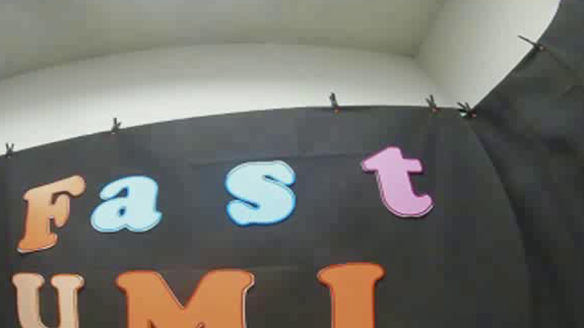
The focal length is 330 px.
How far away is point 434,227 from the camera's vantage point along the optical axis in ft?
2.632

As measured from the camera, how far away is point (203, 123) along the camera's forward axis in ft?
3.088

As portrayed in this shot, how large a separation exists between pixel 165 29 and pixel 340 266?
1.506 metres

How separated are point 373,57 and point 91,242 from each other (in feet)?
5.623

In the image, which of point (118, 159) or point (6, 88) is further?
point (6, 88)

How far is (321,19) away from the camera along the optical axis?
5.403ft

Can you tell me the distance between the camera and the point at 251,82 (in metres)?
1.460

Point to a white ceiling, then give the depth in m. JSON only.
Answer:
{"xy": [196, 0], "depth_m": 1.411}

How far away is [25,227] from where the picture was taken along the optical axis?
2.418 feet

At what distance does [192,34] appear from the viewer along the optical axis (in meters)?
1.561

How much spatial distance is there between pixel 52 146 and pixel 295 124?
0.786 meters

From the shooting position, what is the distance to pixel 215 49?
1597mm

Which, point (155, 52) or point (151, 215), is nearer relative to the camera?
point (151, 215)

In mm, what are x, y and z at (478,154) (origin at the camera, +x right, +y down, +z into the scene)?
(595, -69, 945)

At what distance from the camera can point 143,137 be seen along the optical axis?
91.7cm

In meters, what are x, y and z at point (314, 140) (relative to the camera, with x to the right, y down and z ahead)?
(0.063, -0.075, 0.922)

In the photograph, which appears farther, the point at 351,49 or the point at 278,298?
the point at 351,49

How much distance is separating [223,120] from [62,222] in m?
0.574
